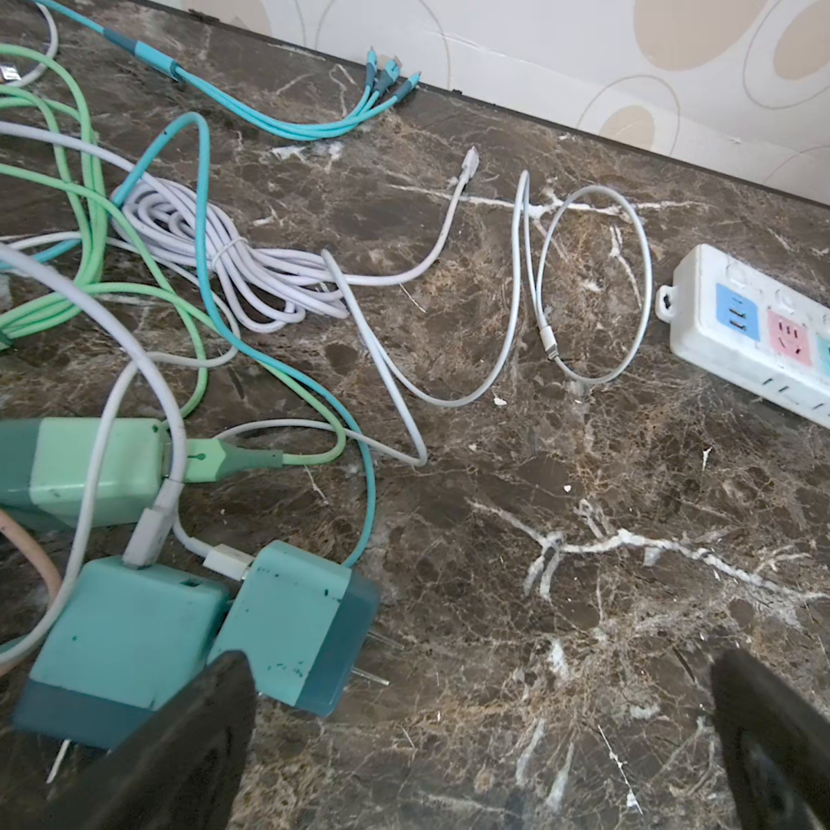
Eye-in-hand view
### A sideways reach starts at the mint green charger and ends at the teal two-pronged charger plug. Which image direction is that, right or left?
right

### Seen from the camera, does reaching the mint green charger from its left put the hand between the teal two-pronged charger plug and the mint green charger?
no

